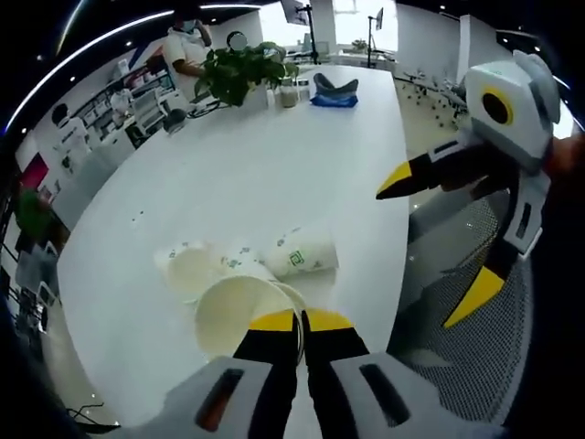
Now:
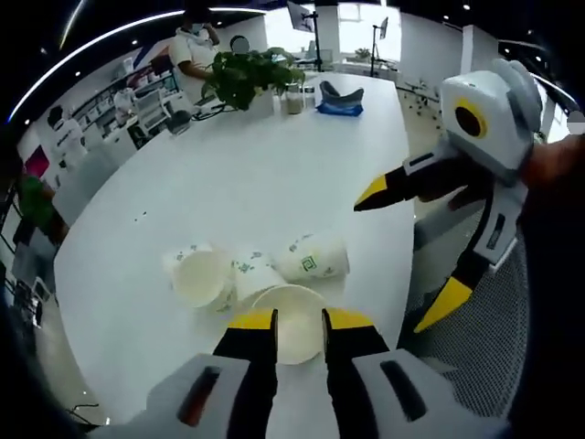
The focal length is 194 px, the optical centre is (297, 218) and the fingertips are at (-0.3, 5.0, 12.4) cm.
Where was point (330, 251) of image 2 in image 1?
[320, 244]
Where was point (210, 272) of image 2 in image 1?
[200, 268]
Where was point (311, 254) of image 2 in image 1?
[298, 249]
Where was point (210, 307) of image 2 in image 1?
[200, 304]
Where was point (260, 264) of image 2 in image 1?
[248, 260]
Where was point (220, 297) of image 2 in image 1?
[209, 293]
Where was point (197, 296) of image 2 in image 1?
[188, 293]
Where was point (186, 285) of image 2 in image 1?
[178, 282]
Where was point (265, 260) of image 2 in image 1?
[253, 255]
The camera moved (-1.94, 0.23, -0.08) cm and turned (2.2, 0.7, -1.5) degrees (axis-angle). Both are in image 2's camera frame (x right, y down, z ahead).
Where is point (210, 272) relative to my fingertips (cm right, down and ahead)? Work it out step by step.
In image 1: (200, 268)
Lens distortion: too large to triangulate
Depth by eye ≈ 20.3 cm
Right of the camera ≈ -10.1 cm
Down from the camera ≈ 6.2 cm
From the fingertips = (right, down, depth) - fingertips = (-10.1, 6.2, 20.3) - (-0.3, 5.0, 12.4) = (-9.8, 1.2, 7.9) cm
If I closed now, would that point be between the fingertips? no
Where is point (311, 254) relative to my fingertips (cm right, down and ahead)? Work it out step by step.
In image 1: (298, 249)
Lens distortion: small
Corrected for the turn = (298, 249) rotated by (-2.2, -0.7, 1.5) degrees = (295, 257)
Shift in x = 295 - 311 = -16 px
Pixels from centre = 295 - 297 = -2 px
Depth = (focal length · move right - pixels from centre · move ahead) / shift = (194 · (-1.94) - (-2) · (-0.08)) / (-16) = (-376.36 - 0.16) / (-16) = -376.52 / (-16) = 23.5 cm
Right of the camera = (x - centre x) · depth / focal length = (311 - 297) · 23.5 / 194 = 1.7 cm
Down from the camera = (y - centre y) · depth / focal length = (254 - 218) · 23.5 / 194 = 4.4 cm
From the fingertips = (right, down, depth) - fingertips = (1.7, 4.4, 23.5) - (-0.3, 5.0, 12.4) = (2.0, -0.6, 11.1) cm
If I closed now, would that point be between the fingertips? no
